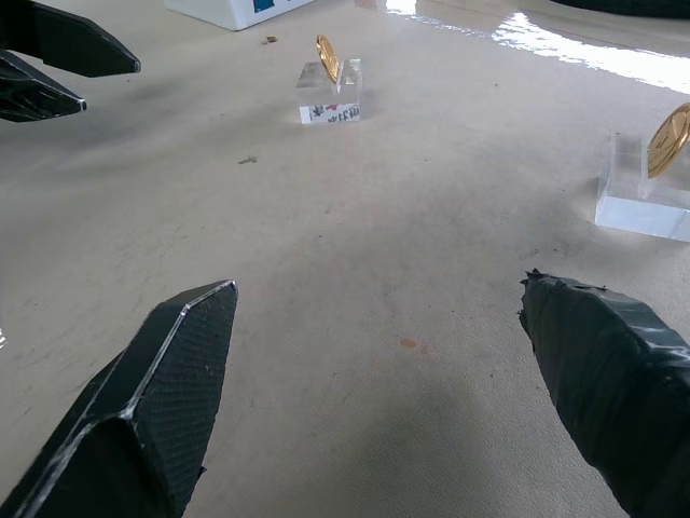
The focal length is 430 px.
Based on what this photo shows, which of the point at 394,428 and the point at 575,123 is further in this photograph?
the point at 575,123

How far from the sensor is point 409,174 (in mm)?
191

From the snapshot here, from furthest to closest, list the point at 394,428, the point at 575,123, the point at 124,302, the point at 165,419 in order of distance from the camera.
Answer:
the point at 575,123 > the point at 124,302 > the point at 394,428 > the point at 165,419

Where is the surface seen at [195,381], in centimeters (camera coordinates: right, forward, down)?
(-2.5, 7.5, 2.2)

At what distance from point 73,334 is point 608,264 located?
7.32 inches

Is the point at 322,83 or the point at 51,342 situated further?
the point at 322,83

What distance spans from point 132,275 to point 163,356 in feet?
0.354

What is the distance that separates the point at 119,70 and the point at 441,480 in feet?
0.791

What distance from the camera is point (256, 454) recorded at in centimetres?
10.8

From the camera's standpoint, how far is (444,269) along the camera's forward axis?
5.86 inches

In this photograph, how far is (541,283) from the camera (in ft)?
0.308

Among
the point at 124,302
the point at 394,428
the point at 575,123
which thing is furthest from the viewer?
the point at 575,123

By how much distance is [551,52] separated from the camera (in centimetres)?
27.0

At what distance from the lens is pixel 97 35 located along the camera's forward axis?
0.215 m

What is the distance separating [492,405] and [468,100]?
177 millimetres

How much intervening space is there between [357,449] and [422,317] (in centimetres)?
4.7

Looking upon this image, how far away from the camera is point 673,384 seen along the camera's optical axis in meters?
0.057

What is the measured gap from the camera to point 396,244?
0.524 feet

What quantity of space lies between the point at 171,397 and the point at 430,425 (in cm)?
7.0

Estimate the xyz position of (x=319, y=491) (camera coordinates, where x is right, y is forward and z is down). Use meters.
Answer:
(-0.005, 0.100, 0.055)

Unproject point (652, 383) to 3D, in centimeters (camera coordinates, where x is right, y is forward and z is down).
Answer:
(4.5, 6.0, 1.8)

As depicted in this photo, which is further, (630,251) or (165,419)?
(630,251)

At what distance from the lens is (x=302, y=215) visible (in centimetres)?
17.7
